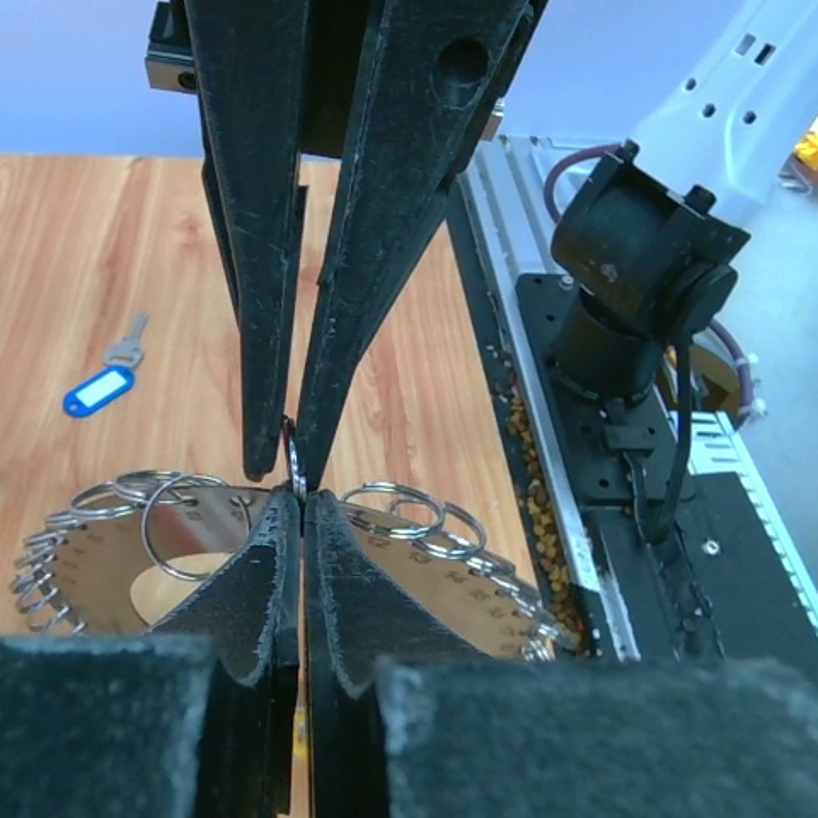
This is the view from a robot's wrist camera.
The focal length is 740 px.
Would lifting the tiny silver key at pixel [125, 353] straight up in the picture leave it on the left side of the image?
Yes
From the point of view of a person staring straight into this camera, is the blue plastic tag at pixel [99, 391] toward their left or right?
Right
